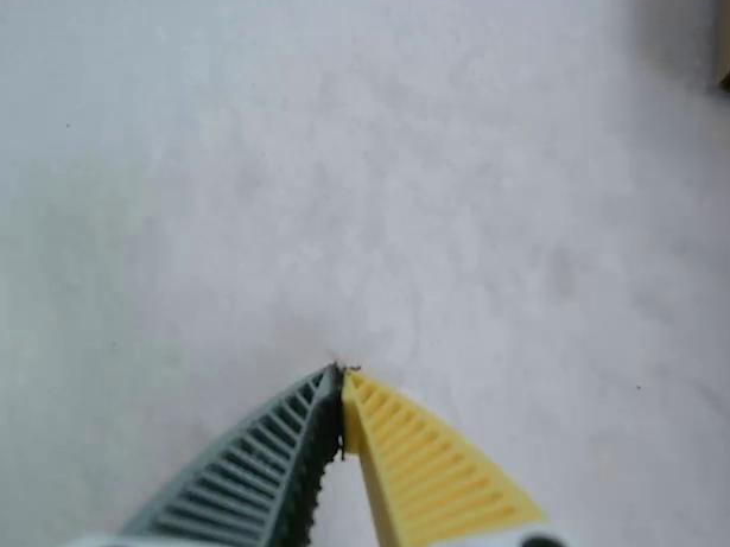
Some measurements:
For the spot at pixel (190, 74) and the spot at pixel (275, 513), how much farther from the camera is the first? In cm, please.
11.8

How far is the spot at pixel (467, 538) from me, looking through this camera? In cm, please.
7.7

What distance separates the spot at pixel (496, 186) from the camera? In cm, please.
17.4

What's the 3D distance the spot at pixel (505, 169) to the spot at pixel (260, 451)? In cm, please.
12.2

Please tell me the depth of the spot at pixel (557, 248) as seen from the camera. In cm, please.
16.6

I'm wondering how far the spot at pixel (467, 538) is from the spot at pixel (496, 186). In cm, please.
12.1

The spot at pixel (260, 451) — depth? In cm, please.
9.8

What's the depth to the spot at pixel (505, 169)? In cm, please.
17.6

